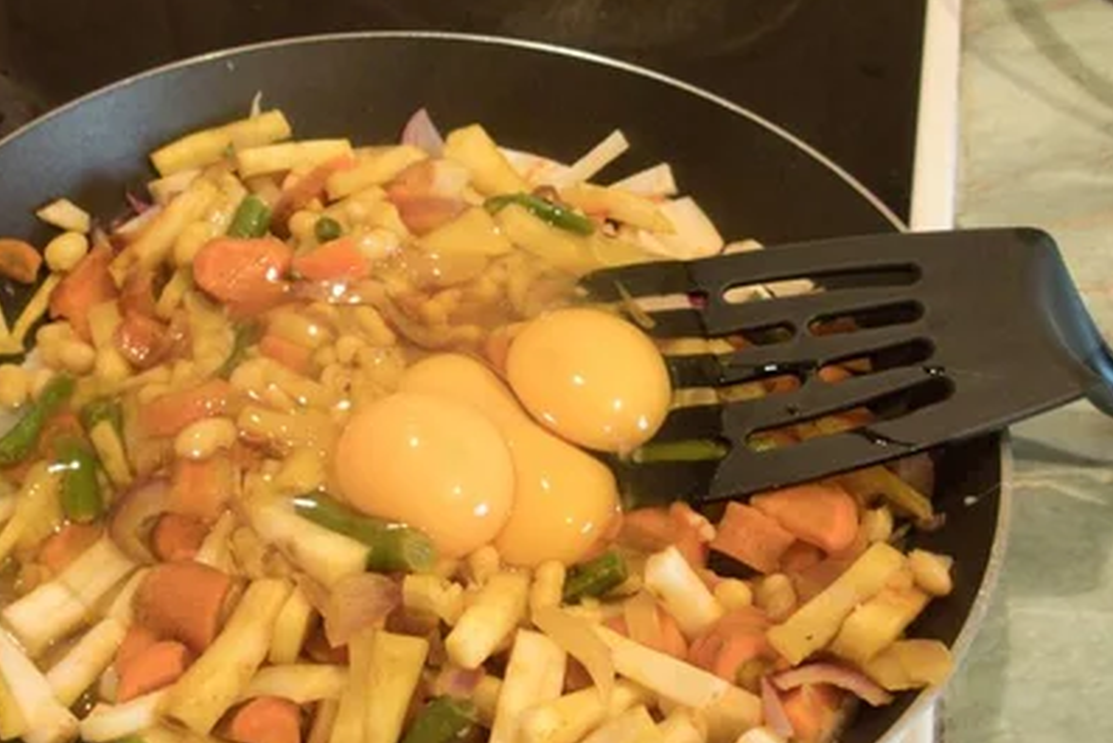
Please compute the straight-line distance between the orange carrot piece at pixel x=183, y=601 and the point at x=1080, y=110.
(A) 53.1 cm
(B) 82.4 cm
(C) 34.2 cm
Answer: C
Tell me the distance between the camera and the orange carrot piece at pixel x=183, y=601.
(A) 83.0 cm
(B) 45.3 cm
Answer: B
Which is farther out, the point at x=929, y=315 or the point at x=926, y=71?
(A) the point at x=929, y=315
(B) the point at x=926, y=71
Answer: B
Give the depth of the point at x=1080, y=110 relative to the camera.
(A) 63.0 cm
(B) 37.2 cm
(C) 12.9 cm
(D) 21.9 cm
Answer: A
What's the distance from my viewpoint to the point at x=721, y=214?
(A) 57.1 cm
(B) 31.8 cm
(C) 102.8 cm
Answer: A
What is the Euclidean distance between the point at x=721, y=214 and the point at x=926, y=71?
(A) 10.3 cm
(B) 6.6 cm
(C) 4.2 cm
Answer: A
